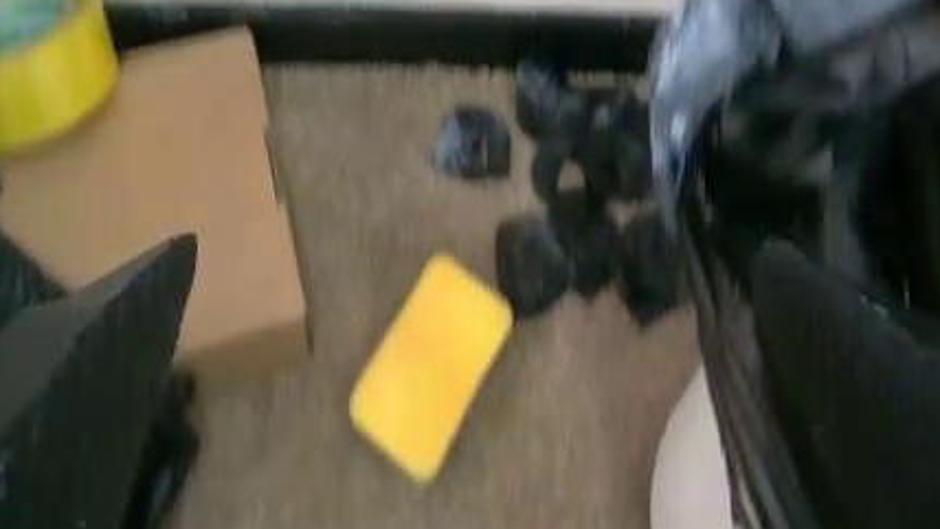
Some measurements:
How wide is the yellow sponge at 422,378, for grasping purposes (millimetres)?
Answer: Approx. 68 millimetres
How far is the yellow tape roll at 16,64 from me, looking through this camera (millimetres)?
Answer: Approx. 461 millimetres
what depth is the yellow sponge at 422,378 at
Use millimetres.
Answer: Approx. 493 millimetres
